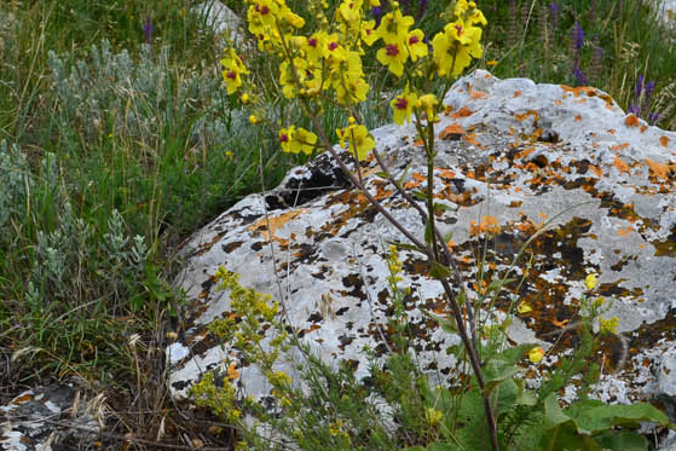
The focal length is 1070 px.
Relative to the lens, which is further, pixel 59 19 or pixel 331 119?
pixel 59 19

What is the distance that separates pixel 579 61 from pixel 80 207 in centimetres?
241

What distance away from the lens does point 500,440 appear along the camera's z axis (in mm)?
1980

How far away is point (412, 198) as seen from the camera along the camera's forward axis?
6.17 ft

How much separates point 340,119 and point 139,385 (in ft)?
4.01

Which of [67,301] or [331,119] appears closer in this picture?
[67,301]

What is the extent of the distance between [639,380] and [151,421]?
1.10 metres

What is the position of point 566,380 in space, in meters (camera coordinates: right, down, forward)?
(0.44, 0.30, 2.05)

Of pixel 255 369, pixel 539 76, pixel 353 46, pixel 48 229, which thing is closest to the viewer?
pixel 353 46

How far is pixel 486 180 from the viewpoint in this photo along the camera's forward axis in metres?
2.91

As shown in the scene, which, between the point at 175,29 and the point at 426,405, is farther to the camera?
the point at 175,29

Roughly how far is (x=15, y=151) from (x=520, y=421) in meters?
1.81

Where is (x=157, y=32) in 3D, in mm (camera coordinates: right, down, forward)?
(-763, -822, 4544)

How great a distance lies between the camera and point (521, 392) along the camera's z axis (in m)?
2.02

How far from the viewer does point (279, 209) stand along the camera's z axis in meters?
3.04

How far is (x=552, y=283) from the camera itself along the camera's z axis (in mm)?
2560

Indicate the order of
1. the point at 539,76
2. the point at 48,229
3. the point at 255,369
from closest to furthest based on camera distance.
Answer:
the point at 255,369 < the point at 48,229 < the point at 539,76

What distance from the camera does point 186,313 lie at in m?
2.74

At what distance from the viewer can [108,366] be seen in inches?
105

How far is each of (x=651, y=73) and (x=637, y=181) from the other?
206 cm

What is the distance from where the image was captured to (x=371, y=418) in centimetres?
214

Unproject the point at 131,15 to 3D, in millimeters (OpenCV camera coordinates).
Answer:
(-871, -890, 4524)

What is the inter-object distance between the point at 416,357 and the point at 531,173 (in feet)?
2.42
